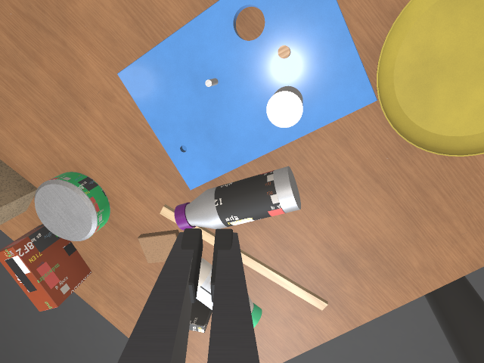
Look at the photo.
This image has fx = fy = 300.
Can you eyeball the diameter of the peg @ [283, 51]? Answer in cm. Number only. 1.1
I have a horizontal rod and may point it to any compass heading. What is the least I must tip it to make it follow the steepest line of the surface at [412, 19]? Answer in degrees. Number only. 17
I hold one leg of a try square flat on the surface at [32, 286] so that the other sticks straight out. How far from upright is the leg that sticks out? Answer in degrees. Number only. 0
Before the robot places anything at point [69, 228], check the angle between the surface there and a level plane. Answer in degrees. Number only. 0
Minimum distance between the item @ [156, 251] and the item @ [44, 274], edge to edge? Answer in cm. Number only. 10.5
